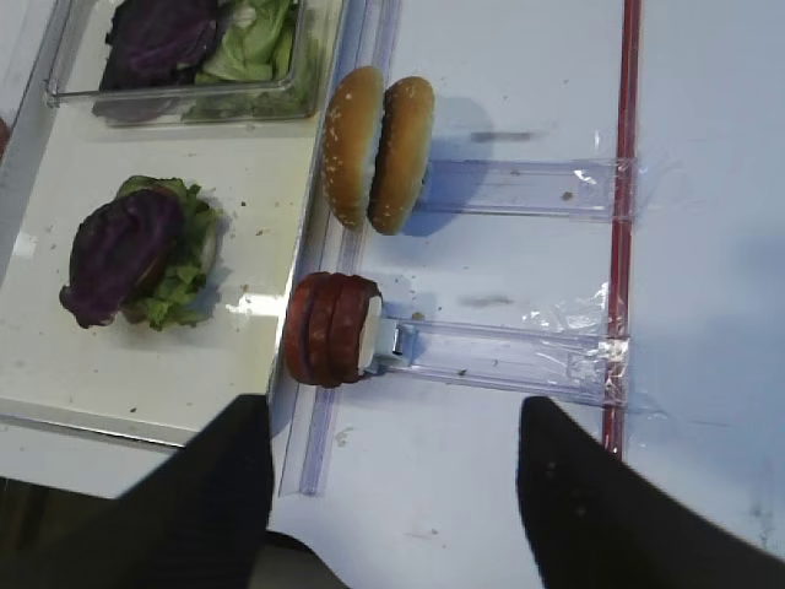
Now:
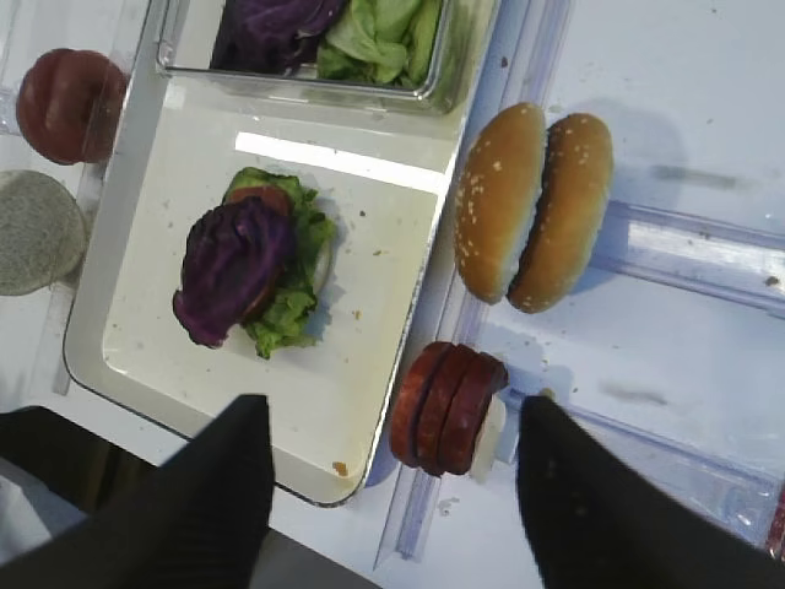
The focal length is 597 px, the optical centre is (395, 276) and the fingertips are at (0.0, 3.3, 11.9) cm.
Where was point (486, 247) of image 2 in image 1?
[347, 155]
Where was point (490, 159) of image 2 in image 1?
[343, 94]
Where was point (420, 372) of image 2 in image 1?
[305, 286]
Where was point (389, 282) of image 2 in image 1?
[272, 255]
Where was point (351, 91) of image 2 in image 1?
[226, 91]
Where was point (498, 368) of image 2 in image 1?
[371, 284]
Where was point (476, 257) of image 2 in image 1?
[340, 167]
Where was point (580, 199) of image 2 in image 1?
[414, 117]
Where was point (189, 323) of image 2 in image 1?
[77, 306]
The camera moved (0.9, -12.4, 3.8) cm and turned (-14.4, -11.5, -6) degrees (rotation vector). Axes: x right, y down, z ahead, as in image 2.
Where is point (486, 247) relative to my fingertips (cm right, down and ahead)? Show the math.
In image 1: (347, 155)
Lens distortion: small
Without the rotation = (347, 155) rotated by (14.4, 11.5, 6) degrees = (492, -13)
Disparity in y = -13 − 247 = -260 px
Pixels from centre = -13 − 276 = -289 px
Depth = (focal length × move down − pixels from centre × move ahead) ÷ disparity = (597 × (-12.4) − (-289) × 3.8) ÷ (-260) = (-7402.8 − (-1098.2)) ÷ (-260) = -6304.6 ÷ (-260) = 24.2 cm
Right of the camera = (x − centre x) × depth ÷ focal length = (486 − 395) × 24.2 ÷ 597 = 3.7 cm
Down from the camera = (y − centre y) × depth ÷ focal length = (247 − 276) × 24.2 ÷ 597 = -1.2 cm
Offset = (right, down, depth) − fingertips = (3.7, -1.2, 24.2) − (0.0, 3.3, 11.9) = (3.7, -4.5, 12.3) cm
Is that point where the fingertips would close? no
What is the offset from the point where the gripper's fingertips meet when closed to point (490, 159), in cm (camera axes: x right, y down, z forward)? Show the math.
In image 1: (343, 94)
Lens distortion: small
Without the rotation = (343, 94) rotated by (14.4, 11.5, 6) degrees = (495, -88)
Disparity in y = -88 − 159 = -247 px
Pixels from centre = -88 − 276 = -364 px
Depth = (focal length × move down − pixels from centre × move ahead) ÷ disparity = (597 × (-12.4) − (-364) × 3.8) ÷ (-247) = (-7402.8 − (-1383.2)) ÷ (-247) = -6019.6 ÷ (-247) = 24.4 cm
Right of the camera = (x − centre x) × depth ÷ focal length = (490 − 395) × 24.4 ÷ 597 = 3.9 cm
Down from the camera = (y − centre y) × depth ÷ focal length = (159 − 276) × 24.4 ÷ 597 = -4.8 cm
Offset = (right, down, depth) − fingertips = (3.9, -4.8, 24.4) − (0.0, 3.3, 11.9) = (3.9, -8.1, 12.5) cm
Is that point where the fingertips would close? no
